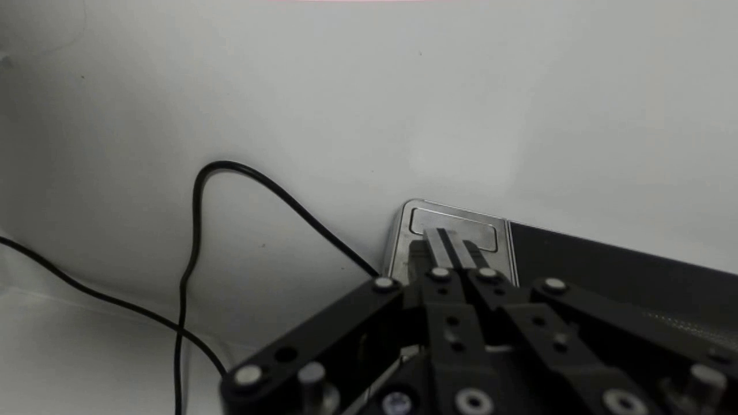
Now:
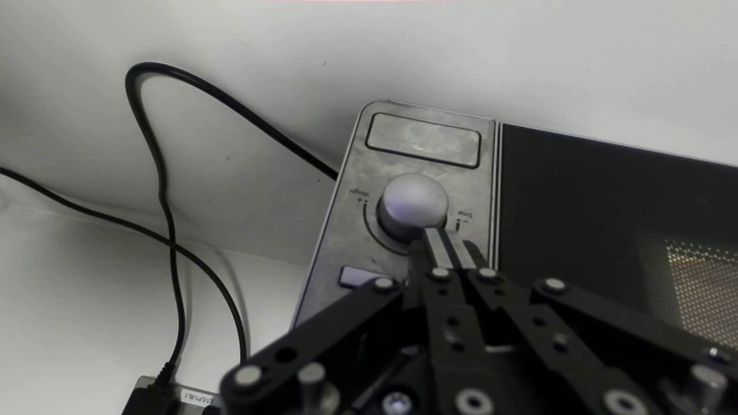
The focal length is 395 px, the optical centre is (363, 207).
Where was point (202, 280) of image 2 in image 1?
[203, 370]
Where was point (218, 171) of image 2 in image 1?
[249, 257]
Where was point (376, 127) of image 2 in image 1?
[416, 218]
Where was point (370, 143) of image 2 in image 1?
[413, 229]
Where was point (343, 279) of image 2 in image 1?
hidden
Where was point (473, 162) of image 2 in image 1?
[493, 248]
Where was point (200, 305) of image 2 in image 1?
[198, 394]
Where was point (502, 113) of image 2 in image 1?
[507, 215]
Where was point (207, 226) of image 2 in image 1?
[218, 314]
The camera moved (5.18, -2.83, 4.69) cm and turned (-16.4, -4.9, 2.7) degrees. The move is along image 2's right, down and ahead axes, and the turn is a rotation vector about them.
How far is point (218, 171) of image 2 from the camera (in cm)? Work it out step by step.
In image 1: (249, 257)
Lens distortion: small
Corrected for the turn = (249, 257) rotated by (16.4, 4.9, -2.7) degrees = (284, 148)
Shift in x = 284 - 218 = 66 px
Pixels from centre = 284 - 363 = -79 px
Depth = (focal length * move right - pixels from centre * move ahead) / shift = (395 * 5.18 - (-79) * 4.69) / 66 = (2046.1 - (-370.51)) / 66 = 2416.61 / 66 = 36.6 cm
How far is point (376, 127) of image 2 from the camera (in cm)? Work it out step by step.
In image 1: (416, 218)
Lens distortion: small
Corrected for the turn = (416, 218) rotated by (16.4, 4.9, -2.7) degrees = (451, 98)
Shift in x = 451 - 376 = 75 px
Pixels from centre = 451 - 363 = 88 px
Depth = (focal length * move right - pixels from centre * move ahead) / shift = (395 * 5.18 - 88 * 4.69) / 75 = (2046.1 - 412.72) / 75 = 1633.38 / 75 = 21.8 cm
